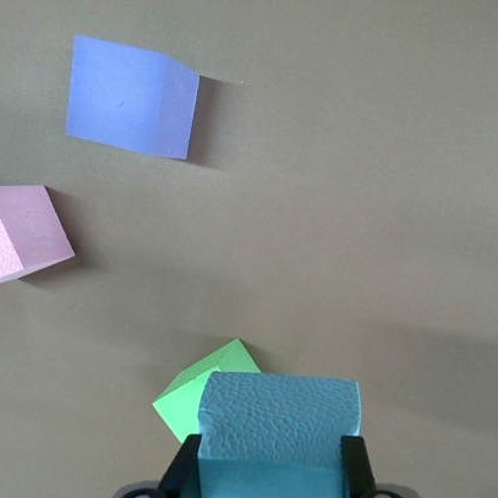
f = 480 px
Taking max over x of the image's centre point and the light blue block @ (132, 97), which would be picked, the centre or the object?
the centre
If the two vertical halves of the frame changed places, would the light blue block @ (132, 97) be found to the left of the centre line?
no
